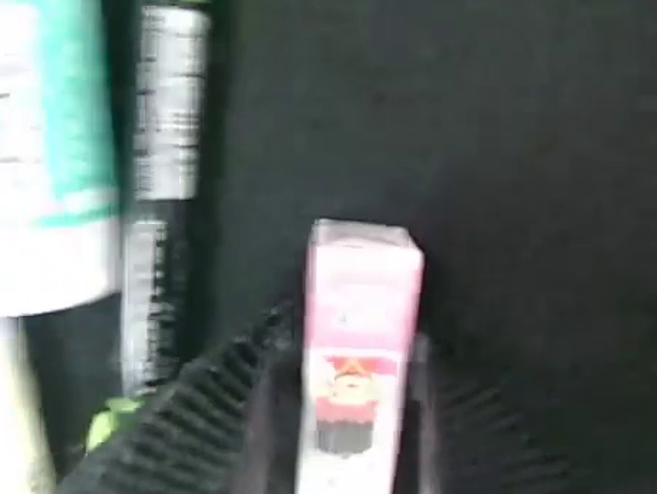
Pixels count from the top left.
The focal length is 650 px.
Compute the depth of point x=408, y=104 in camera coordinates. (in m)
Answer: 0.104 m or so.
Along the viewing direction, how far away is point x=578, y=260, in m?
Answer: I'd estimate 0.111 m.
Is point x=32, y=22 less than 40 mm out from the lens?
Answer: no
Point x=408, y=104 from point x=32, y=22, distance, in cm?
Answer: 5.7 cm or so.
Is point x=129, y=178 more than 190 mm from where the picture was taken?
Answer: no
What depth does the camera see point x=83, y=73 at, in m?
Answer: Maybe 0.104 m.
